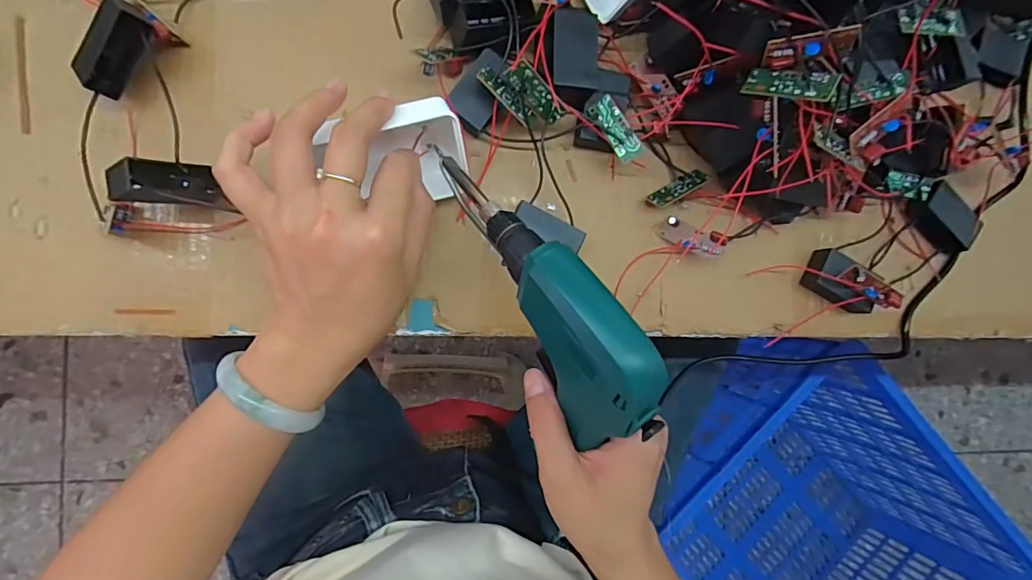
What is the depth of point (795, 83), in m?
0.263
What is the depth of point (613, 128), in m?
0.314
